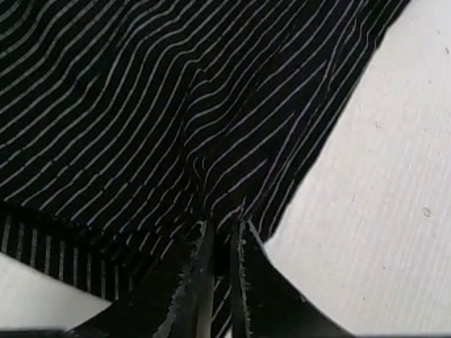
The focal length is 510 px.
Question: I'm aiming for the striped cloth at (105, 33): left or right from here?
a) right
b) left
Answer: b) left

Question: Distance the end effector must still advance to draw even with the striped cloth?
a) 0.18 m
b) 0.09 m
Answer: b) 0.09 m

